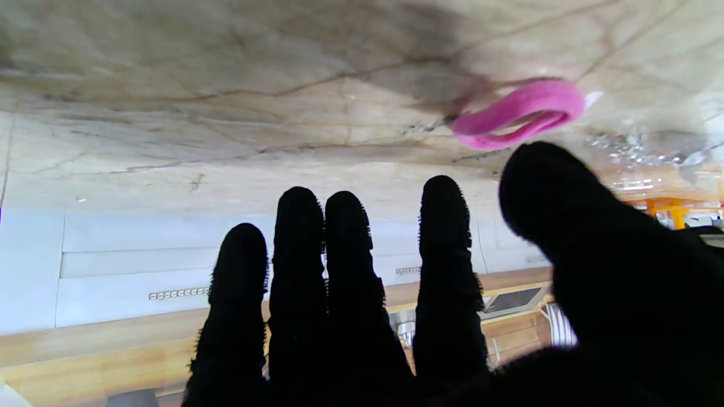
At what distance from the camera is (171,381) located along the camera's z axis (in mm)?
353

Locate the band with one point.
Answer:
(517, 113)

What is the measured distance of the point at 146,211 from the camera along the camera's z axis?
337 millimetres

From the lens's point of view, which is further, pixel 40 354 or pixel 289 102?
pixel 40 354

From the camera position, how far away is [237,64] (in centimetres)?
7.9

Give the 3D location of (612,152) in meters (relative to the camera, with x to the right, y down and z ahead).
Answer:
(0.133, -0.027, 0.162)

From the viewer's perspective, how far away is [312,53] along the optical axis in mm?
75

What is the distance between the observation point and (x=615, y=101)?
0.103 metres

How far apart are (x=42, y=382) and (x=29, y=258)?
0.124m

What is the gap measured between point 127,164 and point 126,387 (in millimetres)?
309

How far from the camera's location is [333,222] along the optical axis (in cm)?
11.5

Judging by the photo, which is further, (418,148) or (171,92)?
(418,148)

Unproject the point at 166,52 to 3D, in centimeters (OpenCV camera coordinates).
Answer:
(-4.6, -3.6, 7.3)

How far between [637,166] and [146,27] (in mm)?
253

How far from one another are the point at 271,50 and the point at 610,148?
0.553ft

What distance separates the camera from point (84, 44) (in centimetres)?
6.9

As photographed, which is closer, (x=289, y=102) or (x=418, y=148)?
(x=289, y=102)

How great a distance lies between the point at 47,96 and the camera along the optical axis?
0.090 meters
